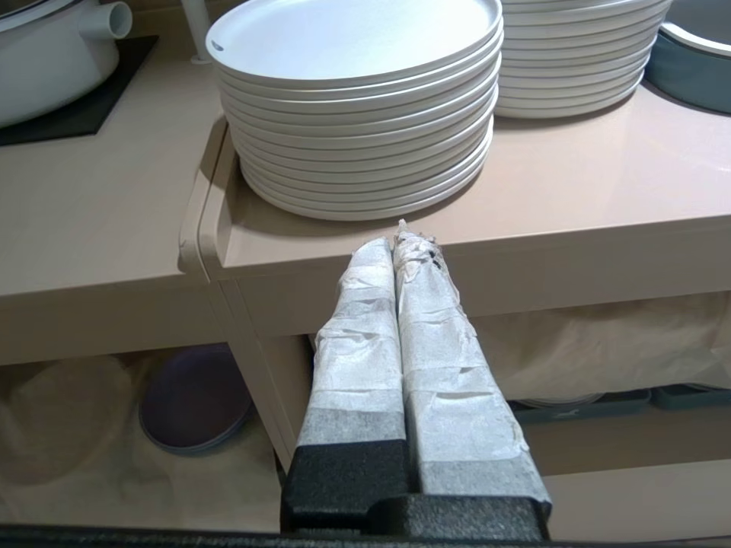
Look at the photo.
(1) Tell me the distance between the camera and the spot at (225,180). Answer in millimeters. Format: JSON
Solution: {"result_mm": 428}
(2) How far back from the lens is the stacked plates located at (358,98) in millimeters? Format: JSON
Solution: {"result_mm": 328}
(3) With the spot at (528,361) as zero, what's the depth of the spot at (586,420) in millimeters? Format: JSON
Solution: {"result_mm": 129}
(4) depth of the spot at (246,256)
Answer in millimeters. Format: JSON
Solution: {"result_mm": 394}
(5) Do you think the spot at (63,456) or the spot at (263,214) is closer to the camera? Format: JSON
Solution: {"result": "spot at (263,214)"}
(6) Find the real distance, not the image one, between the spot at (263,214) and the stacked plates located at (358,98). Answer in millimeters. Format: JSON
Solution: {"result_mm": 148}
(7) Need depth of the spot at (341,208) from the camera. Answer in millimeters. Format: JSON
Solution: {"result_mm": 393}
